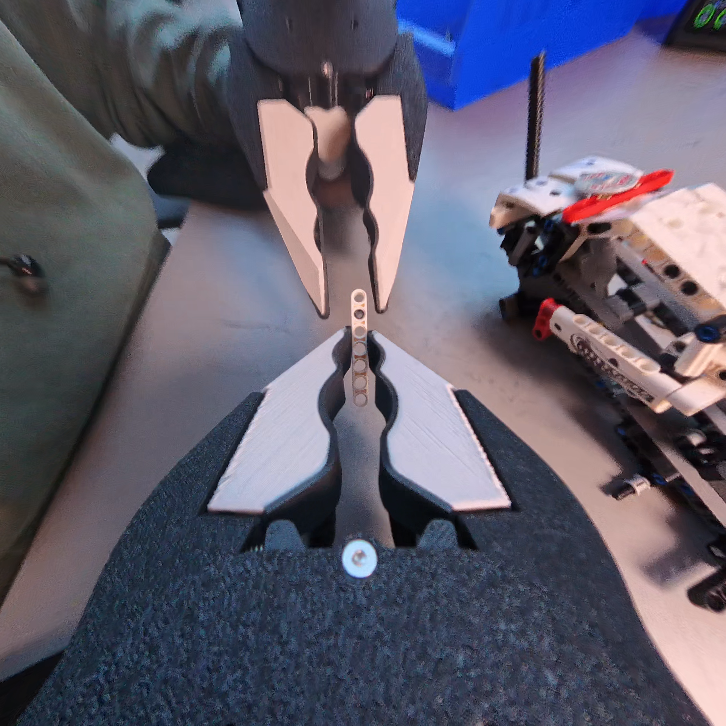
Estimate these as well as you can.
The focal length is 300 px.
the blue bin near (511, 47) camera range: 30.1 cm
straight-line distance the black rod near (536, 118) to the blue bin near (511, 47): 24.3 cm
pixel (467, 17) z distance from camera: 25.5 cm
depth to the grey table near (235, 314): 22.6 cm
